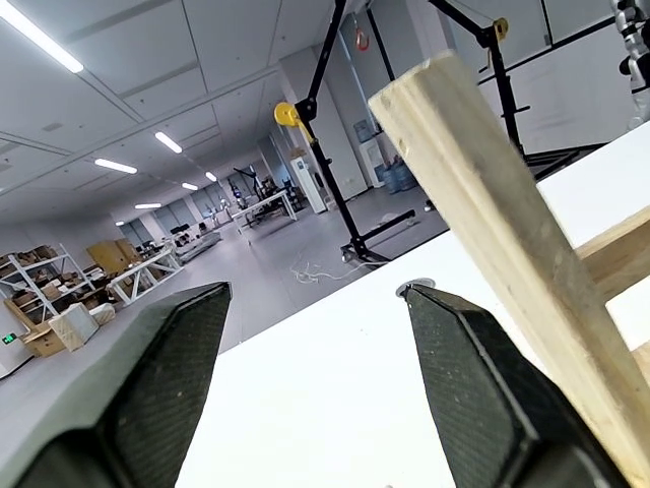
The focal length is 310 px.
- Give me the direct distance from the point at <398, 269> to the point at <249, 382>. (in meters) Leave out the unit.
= 0.297
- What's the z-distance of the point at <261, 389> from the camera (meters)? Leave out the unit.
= 0.395
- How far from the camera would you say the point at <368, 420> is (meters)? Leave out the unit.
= 0.283
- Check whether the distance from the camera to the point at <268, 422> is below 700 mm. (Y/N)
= Y.
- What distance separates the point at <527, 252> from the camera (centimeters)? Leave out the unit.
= 10.7
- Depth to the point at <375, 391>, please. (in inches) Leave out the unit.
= 12.1
